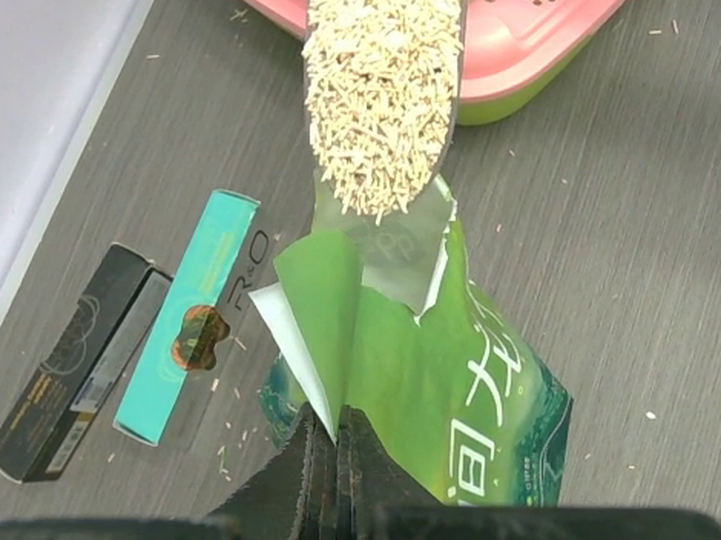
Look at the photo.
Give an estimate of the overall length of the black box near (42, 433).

18.6 centimetres

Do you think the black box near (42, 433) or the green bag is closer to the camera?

The green bag

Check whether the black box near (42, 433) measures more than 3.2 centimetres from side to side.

Yes

